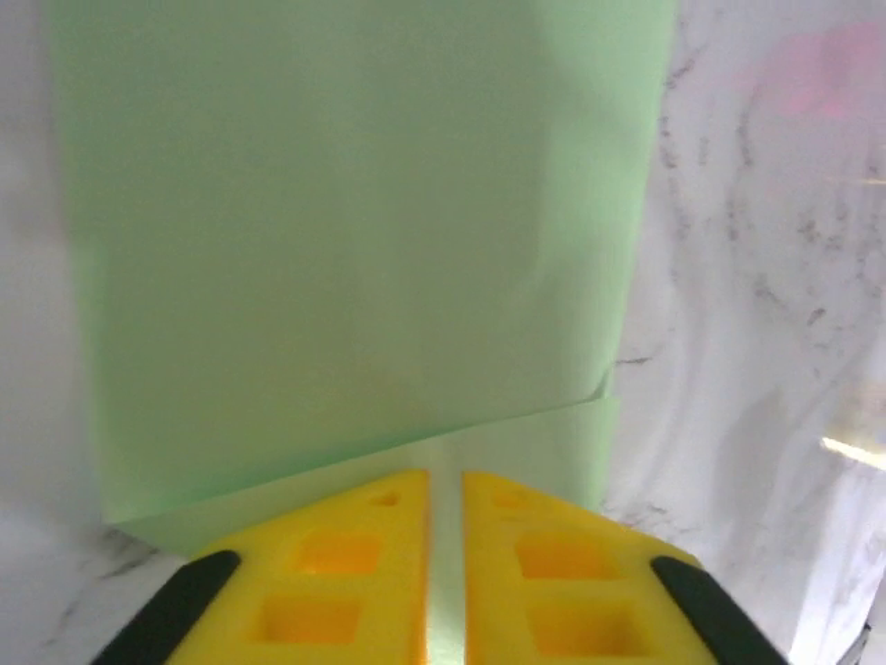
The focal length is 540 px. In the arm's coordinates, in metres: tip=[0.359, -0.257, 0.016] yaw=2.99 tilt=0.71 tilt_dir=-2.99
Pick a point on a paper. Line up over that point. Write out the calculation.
Paper: at (360, 236)
Where the gripper would land: (432, 488)
Offset right in the image ≈ -0.012 m
Offset up in the image ≈ 0.047 m
Image right, in the arm's axes = (cos(yaw), sin(yaw)) = (cos(2.99), sin(2.99)) = (-0.989, 0.151)
Image up, in the arm's axes = (-sin(yaw), cos(yaw)) = (-0.151, -0.989)
Move = offset right * image right + offset up * image up = -0.012 * (-0.989, 0.151) + 0.047 * (-0.151, -0.989) = (0.005, -0.048) m
Goal = tip + move = (0.359, -0.257) + (0.005, -0.048) = (0.364, -0.305) m
Distance to move = sqrt(0.005^2 + (-0.048)^2) = 0.048 m
Already lined up (within 0.02 m)? 0.048 >= 0.02, so no
